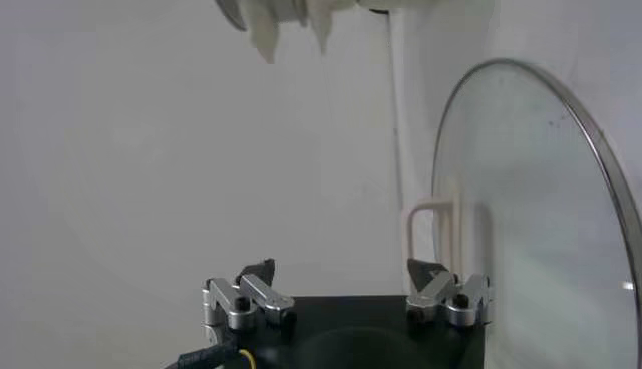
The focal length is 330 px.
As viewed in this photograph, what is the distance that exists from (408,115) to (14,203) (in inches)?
32.02

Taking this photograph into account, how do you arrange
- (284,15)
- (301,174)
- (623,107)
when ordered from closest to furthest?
(623,107) < (284,15) < (301,174)

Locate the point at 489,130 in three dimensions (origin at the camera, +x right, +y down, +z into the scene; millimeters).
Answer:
(134, -46, 266)

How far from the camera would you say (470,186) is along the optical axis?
12.12 inches

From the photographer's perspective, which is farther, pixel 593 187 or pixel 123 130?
pixel 123 130

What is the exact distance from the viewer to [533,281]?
22.2 cm

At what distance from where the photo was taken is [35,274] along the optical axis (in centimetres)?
69.0

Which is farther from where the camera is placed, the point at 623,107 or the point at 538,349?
the point at 538,349

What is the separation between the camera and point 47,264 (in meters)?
0.689

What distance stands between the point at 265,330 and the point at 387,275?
53.6 centimetres

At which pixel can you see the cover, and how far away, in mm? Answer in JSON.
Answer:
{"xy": [532, 201], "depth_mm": 217}

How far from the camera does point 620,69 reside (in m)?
0.147

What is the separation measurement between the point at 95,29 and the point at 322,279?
68.2 cm

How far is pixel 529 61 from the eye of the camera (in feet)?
0.686

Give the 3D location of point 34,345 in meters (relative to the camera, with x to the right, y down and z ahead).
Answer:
(-0.619, 0.337, 0.699)

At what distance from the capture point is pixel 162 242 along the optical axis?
681mm

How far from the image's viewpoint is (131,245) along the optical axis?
2.241 ft
